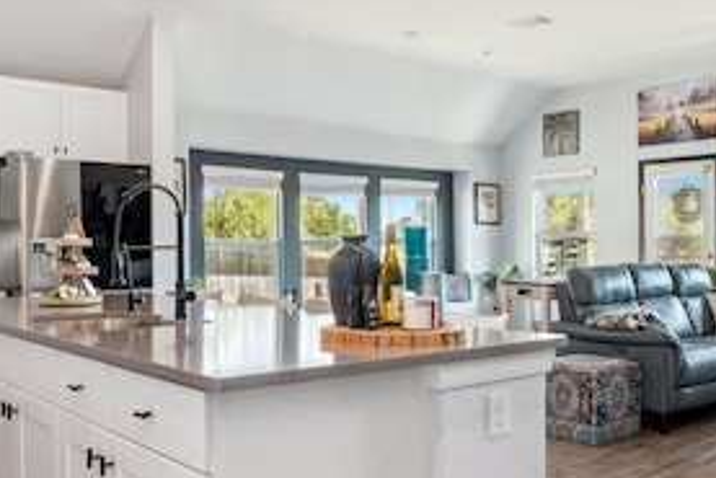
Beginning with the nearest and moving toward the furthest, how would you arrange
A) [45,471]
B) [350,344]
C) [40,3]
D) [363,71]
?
[350,344], [45,471], [40,3], [363,71]

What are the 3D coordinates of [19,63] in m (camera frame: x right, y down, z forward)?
(-2.50, -1.31, 6.27)

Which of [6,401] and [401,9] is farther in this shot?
[401,9]

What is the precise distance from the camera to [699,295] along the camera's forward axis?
6544 mm

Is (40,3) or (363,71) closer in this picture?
(40,3)

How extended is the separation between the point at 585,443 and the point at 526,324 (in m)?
4.25

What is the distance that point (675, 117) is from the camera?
822cm

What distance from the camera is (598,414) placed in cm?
464

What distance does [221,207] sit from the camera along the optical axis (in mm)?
7946

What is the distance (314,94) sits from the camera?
7.92m

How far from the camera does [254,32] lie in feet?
22.4

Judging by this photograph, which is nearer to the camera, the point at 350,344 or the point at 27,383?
the point at 350,344

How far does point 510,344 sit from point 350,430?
0.52 metres

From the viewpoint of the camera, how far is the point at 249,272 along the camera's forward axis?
26.8 feet

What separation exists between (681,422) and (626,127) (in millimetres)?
4394

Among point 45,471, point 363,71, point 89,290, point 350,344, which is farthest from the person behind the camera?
point 363,71

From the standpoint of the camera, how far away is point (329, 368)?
184 cm

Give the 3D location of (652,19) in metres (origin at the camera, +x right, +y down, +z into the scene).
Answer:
(2.40, -1.78, 6.33)

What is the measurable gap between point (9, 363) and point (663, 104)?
7.25 meters

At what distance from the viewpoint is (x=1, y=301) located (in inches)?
165

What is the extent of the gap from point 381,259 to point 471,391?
1.70ft

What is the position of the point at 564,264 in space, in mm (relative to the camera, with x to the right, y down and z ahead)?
(2528, 317, 9510)

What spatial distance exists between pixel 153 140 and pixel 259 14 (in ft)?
4.19
